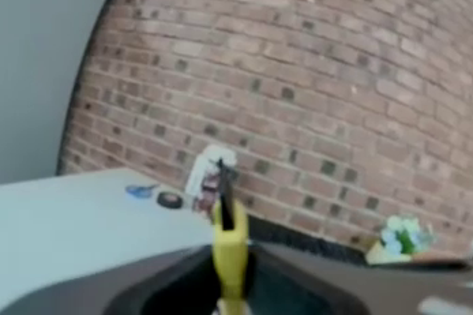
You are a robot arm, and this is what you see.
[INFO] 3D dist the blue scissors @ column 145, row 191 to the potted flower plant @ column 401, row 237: 67.1 centimetres
